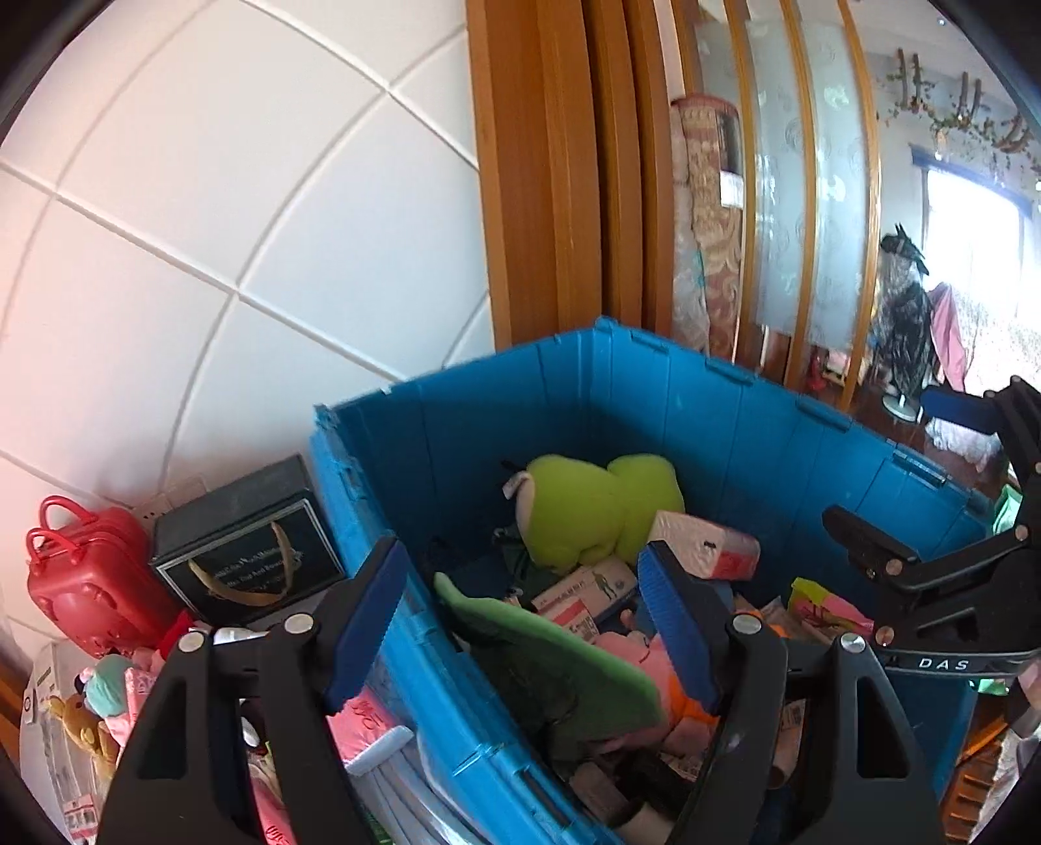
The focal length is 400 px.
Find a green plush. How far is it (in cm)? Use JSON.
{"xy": [580, 511], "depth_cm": 41.0}
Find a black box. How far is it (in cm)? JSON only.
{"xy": [222, 538], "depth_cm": 39.1}
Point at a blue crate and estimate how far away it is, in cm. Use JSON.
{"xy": [410, 459], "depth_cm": 44.9}
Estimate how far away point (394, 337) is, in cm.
65.5
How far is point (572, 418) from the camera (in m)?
0.555
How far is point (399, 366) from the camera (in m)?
0.682
